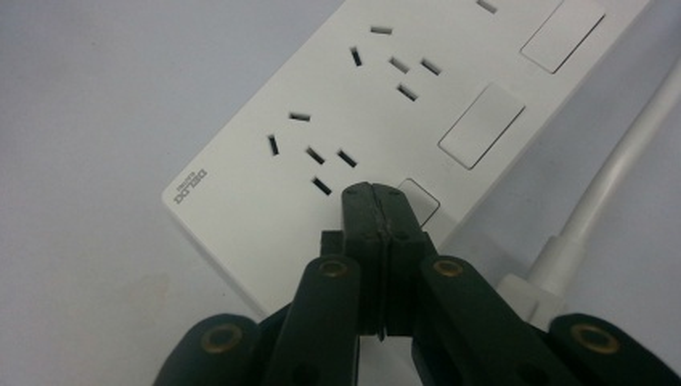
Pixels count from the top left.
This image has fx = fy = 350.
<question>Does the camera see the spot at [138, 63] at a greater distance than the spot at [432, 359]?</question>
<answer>Yep.</answer>
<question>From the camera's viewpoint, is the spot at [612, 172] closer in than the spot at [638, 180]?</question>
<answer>Yep.</answer>
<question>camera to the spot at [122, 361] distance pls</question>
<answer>The distance between the camera and the spot at [122, 361] comes out to 0.139 metres.</answer>
